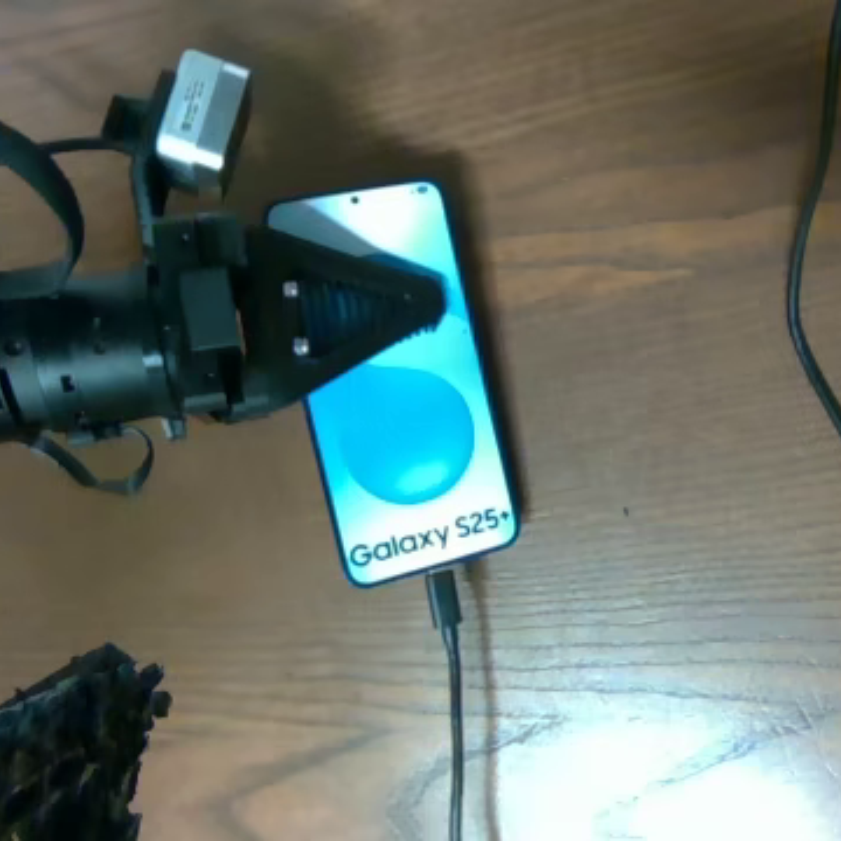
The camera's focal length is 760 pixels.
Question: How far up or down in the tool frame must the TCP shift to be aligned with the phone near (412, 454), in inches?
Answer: Down: 2.8 inches

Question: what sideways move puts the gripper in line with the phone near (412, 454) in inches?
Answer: Left: 1.3 inches

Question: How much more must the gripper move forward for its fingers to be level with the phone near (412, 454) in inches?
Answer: 8.0 inches

